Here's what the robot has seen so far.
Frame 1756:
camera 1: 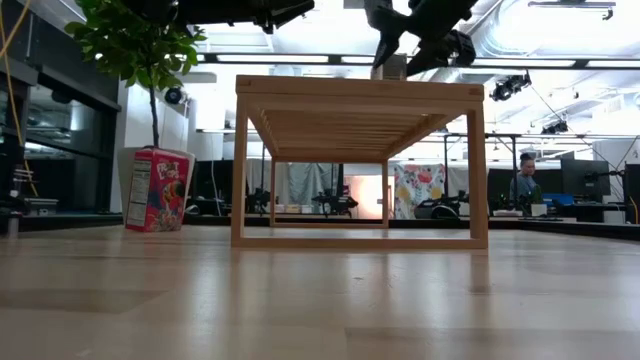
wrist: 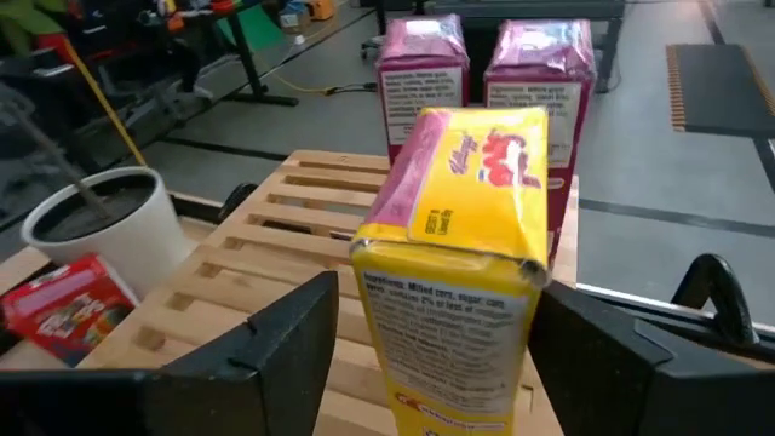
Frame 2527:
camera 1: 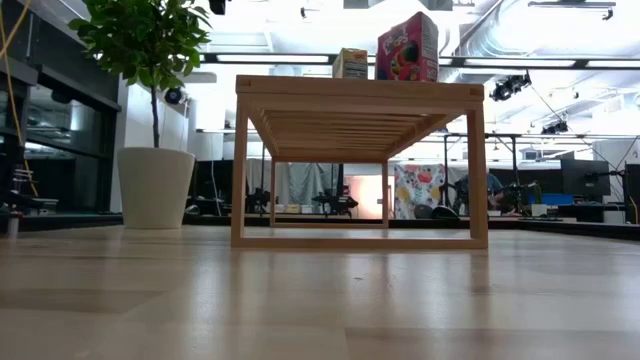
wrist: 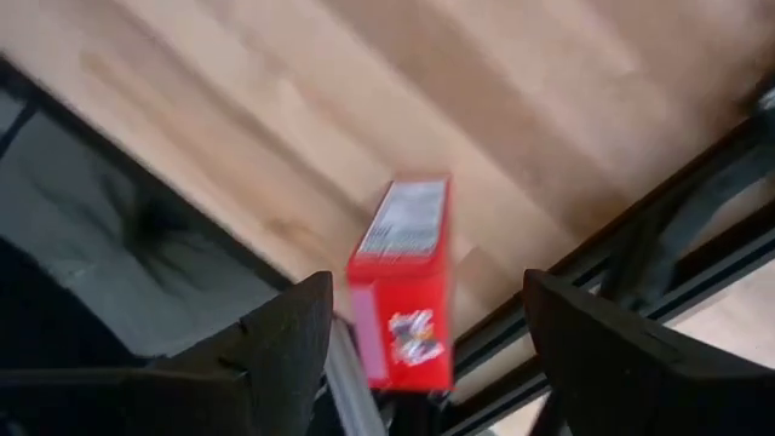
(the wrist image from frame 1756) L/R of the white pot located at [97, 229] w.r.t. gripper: left
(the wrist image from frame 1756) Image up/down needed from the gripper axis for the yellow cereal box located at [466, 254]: up
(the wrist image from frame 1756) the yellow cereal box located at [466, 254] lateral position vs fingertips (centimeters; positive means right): 0.4
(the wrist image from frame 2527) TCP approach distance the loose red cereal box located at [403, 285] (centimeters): 5.6
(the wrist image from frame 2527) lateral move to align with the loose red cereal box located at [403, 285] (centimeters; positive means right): -0.7
